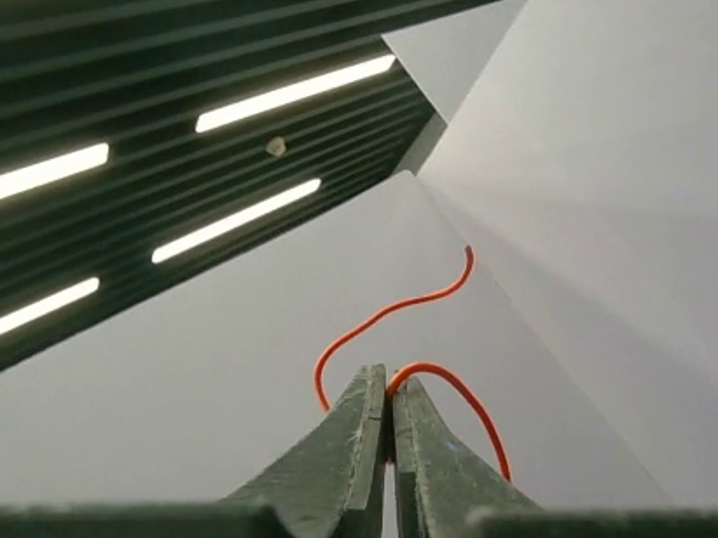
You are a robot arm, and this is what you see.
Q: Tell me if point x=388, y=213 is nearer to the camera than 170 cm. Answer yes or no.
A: Yes
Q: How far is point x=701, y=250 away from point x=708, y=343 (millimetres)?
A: 122 mm
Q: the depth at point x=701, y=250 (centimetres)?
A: 72.6 cm
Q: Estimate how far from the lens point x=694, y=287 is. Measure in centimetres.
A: 75.3 cm
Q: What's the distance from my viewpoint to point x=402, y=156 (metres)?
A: 4.963 m
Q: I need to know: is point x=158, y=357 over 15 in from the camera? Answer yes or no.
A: Yes
